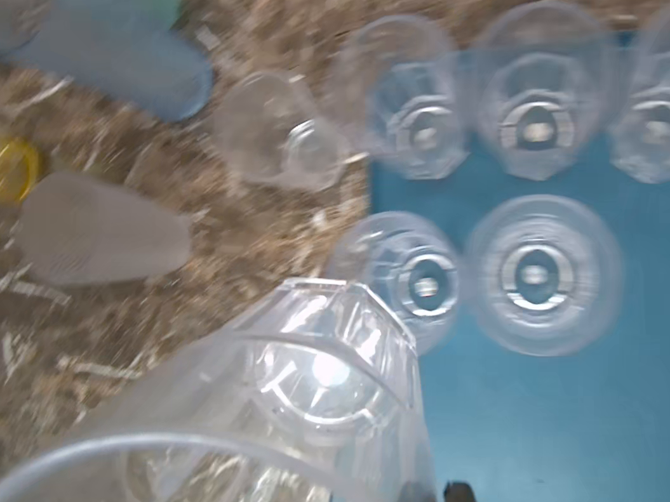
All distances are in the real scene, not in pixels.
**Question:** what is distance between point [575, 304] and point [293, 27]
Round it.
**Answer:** About 33 cm, straight-line.

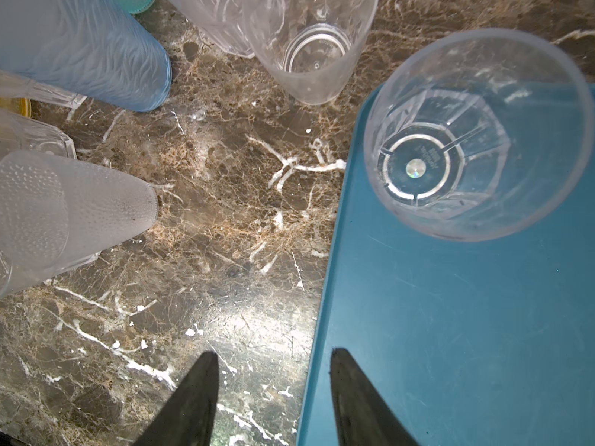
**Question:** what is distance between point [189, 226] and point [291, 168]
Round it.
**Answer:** About 12 cm, straight-line.

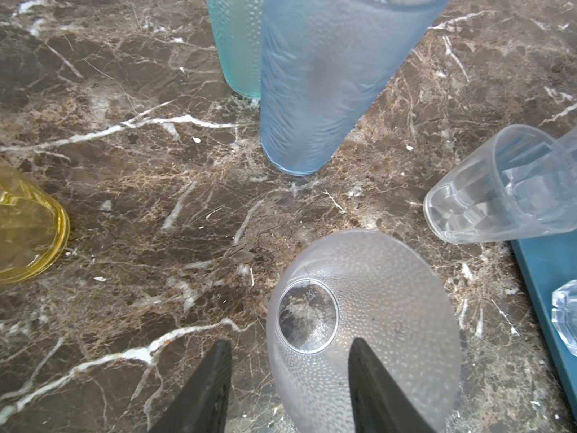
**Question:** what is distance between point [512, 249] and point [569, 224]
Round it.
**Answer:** About 9 cm, straight-line.

